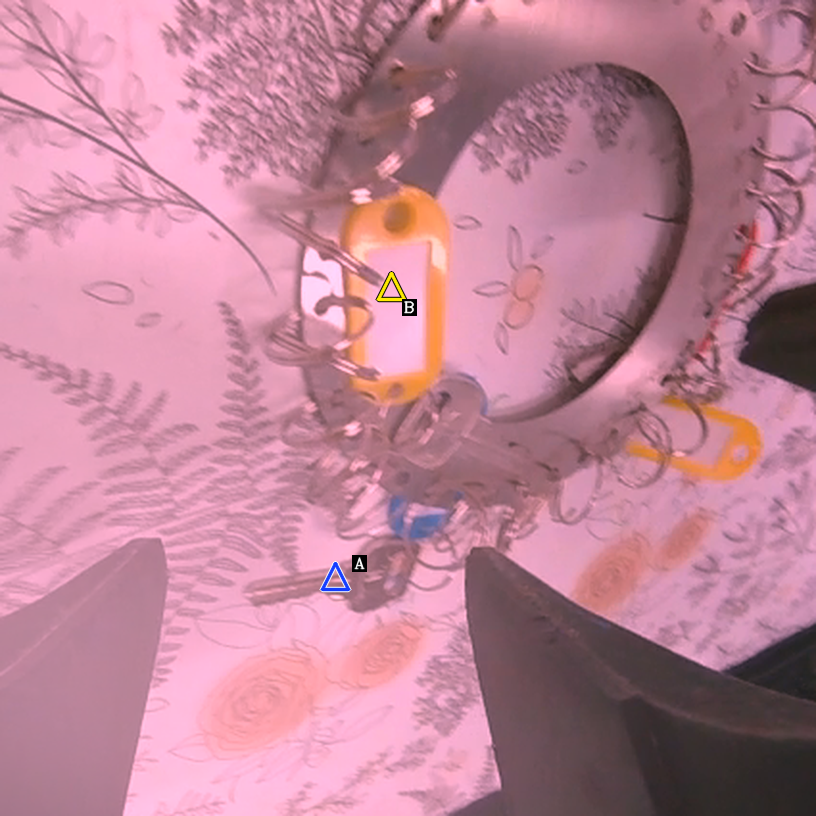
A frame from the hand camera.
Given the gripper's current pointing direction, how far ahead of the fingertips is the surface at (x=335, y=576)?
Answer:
2.6 centimetres
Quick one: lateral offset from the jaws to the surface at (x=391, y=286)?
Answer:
1.6 centimetres right
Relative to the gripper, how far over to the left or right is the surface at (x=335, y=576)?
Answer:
0.5 centimetres right
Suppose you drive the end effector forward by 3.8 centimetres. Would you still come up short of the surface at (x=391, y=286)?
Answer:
yes
